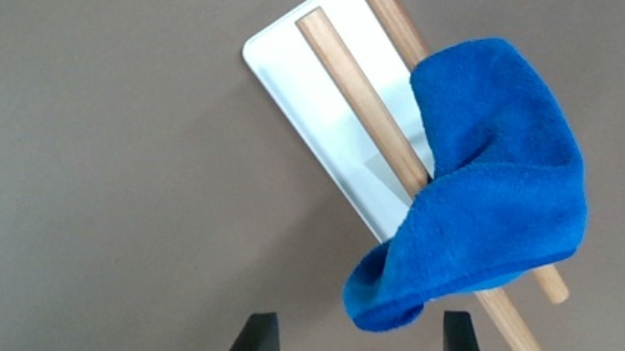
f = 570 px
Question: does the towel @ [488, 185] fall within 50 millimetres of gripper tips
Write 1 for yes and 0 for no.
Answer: 0

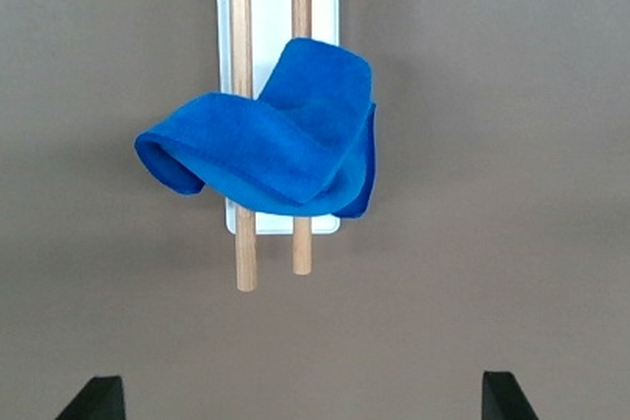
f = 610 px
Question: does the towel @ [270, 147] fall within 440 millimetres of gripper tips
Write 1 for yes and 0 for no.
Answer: 1

